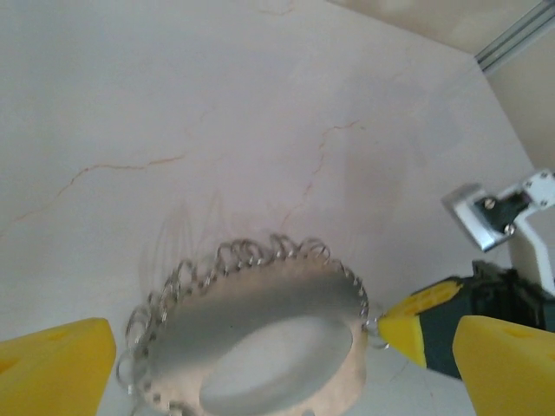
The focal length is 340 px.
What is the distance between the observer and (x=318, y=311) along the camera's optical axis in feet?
0.891

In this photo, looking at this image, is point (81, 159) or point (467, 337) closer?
point (467, 337)

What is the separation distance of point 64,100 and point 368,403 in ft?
1.063

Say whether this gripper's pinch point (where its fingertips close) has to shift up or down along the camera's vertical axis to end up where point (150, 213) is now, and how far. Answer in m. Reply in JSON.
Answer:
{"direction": "up", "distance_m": 0.030}

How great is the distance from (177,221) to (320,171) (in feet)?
0.512

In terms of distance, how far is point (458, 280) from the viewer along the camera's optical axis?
9.69 inches

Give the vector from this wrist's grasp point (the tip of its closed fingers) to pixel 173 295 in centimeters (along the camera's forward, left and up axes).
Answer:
(13.5, 7.2, -2.5)

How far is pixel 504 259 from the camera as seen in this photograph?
1.431 feet

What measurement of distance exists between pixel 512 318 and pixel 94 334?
23.5 cm

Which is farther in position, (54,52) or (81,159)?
(54,52)

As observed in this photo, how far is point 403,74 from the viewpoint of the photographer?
51.2 cm

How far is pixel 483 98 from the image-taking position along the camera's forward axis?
619mm

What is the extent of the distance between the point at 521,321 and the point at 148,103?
0.308 meters

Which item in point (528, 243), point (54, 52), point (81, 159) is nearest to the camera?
point (528, 243)

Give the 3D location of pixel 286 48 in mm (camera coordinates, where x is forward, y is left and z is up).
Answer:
(400, -10, 188)

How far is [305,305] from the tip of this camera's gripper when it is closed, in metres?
0.181

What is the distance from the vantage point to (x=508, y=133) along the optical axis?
0.611 meters

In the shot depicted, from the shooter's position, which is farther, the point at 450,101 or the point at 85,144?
the point at 450,101

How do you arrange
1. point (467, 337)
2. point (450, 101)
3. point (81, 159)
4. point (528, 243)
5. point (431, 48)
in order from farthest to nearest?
point (431, 48) > point (450, 101) > point (81, 159) > point (528, 243) > point (467, 337)

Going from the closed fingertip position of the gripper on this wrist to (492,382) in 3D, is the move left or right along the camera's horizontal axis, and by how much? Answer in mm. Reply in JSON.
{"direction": "right", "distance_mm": 48}

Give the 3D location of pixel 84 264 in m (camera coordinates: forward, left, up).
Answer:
(0.211, 0.121, -0.036)

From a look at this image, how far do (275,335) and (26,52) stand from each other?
279 millimetres

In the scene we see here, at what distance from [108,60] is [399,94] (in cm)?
37.2

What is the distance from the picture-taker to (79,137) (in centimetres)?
24.3

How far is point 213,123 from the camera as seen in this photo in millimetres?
304

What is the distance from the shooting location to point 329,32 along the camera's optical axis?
1.507ft

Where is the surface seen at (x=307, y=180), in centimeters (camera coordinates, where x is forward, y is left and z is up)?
(32.9, -2.8, 2.6)
